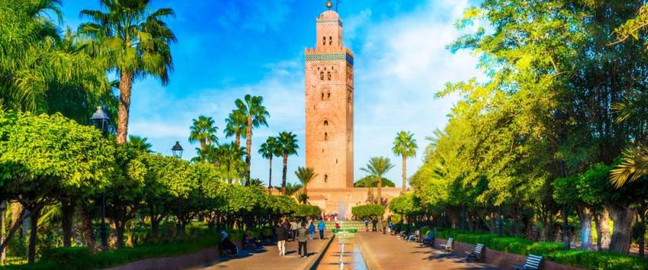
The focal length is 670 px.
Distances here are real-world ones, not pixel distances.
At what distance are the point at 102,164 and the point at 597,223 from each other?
13.4 m

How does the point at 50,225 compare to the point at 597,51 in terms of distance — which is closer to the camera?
the point at 597,51

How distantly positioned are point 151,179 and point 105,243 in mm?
3269

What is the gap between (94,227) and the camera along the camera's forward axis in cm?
3146

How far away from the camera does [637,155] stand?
33.5 feet

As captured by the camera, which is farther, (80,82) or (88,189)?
(80,82)

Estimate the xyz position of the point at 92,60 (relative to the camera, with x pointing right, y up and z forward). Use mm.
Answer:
(-7673, 2468, 22326)

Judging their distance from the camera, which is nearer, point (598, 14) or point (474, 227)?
point (598, 14)

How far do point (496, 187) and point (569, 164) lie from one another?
16.9 ft

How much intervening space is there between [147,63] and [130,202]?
5.28 metres

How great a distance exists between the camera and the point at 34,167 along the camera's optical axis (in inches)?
477

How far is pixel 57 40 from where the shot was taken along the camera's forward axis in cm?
2410

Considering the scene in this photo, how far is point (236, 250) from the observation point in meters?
28.1

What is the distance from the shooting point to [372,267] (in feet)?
67.2

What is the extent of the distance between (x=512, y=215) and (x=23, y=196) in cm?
2067

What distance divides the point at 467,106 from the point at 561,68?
9.12ft

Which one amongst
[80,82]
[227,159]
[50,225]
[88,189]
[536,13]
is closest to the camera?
[88,189]

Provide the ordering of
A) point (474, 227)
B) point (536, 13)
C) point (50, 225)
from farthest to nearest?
point (474, 227) > point (50, 225) > point (536, 13)

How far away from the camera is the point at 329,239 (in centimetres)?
4604

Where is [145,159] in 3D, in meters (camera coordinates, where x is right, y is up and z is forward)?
(-5.63, -0.78, 21.13)

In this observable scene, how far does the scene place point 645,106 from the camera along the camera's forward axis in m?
11.1

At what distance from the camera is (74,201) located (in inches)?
629

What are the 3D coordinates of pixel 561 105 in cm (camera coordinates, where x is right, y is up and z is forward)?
(570, 71, 1586)
